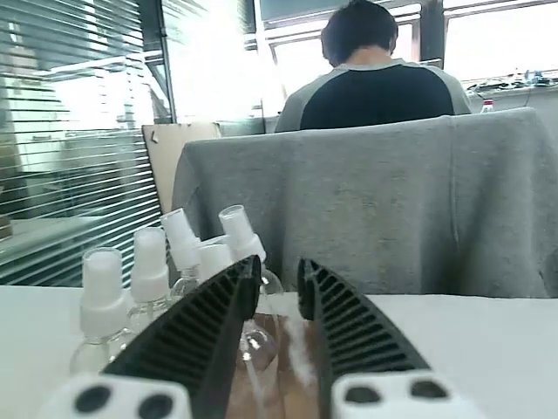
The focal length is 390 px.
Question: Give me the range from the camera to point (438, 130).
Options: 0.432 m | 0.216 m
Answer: 0.432 m

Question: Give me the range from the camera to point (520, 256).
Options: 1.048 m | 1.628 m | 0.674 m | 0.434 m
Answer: 0.434 m

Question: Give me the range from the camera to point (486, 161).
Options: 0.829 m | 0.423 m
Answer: 0.423 m

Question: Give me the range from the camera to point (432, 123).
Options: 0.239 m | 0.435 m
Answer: 0.435 m

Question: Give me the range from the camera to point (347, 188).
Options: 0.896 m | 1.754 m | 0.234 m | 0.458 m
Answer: 0.458 m

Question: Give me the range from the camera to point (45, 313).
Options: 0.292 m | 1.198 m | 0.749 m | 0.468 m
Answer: 0.468 m

